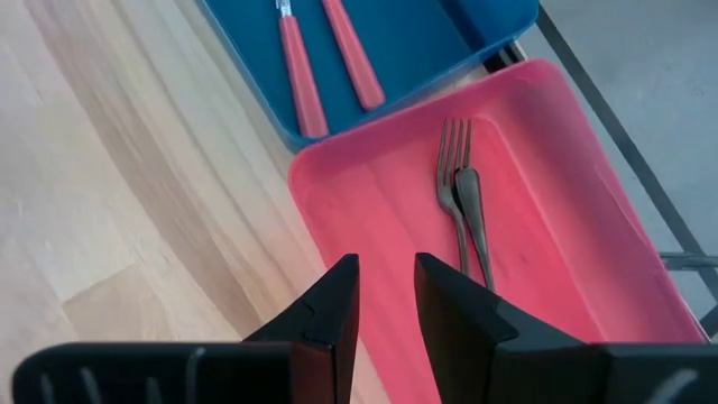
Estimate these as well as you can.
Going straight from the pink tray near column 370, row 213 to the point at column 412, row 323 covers 0.082m.
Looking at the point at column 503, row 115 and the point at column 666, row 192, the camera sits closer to the point at column 503, row 115.
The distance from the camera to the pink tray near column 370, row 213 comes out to 0.261m.
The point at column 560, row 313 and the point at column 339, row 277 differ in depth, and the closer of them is the point at column 339, row 277.
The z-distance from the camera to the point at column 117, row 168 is 0.231m.
